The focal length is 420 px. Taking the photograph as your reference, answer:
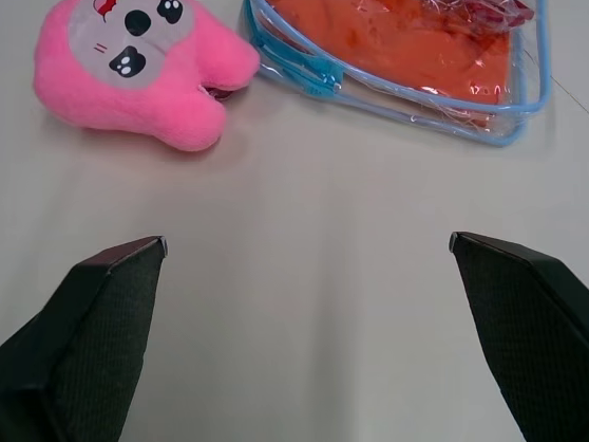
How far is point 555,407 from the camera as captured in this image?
0.215 ft

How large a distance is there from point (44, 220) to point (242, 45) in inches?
5.08

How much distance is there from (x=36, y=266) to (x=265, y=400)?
0.11m

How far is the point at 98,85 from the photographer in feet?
0.59

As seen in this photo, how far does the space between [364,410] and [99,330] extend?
0.401ft

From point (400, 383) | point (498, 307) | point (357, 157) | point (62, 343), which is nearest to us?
point (62, 343)

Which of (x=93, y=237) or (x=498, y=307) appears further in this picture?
(x=93, y=237)

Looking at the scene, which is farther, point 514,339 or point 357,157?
point 357,157

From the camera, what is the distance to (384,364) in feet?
0.55

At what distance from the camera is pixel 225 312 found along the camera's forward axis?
17.4 centimetres

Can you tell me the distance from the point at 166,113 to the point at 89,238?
0.219 ft

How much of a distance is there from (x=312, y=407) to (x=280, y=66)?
0.586 ft

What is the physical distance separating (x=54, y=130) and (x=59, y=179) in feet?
0.11

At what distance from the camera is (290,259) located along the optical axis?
0.19 m

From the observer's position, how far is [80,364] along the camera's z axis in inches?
2.41

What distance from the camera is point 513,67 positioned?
26.1 cm

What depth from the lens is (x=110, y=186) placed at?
20.2 centimetres

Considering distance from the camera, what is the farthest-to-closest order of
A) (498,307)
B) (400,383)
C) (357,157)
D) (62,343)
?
(357,157) > (400,383) > (498,307) > (62,343)

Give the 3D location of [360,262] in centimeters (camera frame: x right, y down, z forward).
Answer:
(3.0, 1.9, 19.1)

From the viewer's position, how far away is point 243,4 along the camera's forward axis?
27.5cm

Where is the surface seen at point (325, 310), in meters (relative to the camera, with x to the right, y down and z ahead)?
(0.013, 0.038, 0.179)

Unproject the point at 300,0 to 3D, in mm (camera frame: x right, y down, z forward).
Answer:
(4, -139, 257)

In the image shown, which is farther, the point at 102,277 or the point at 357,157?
the point at 357,157
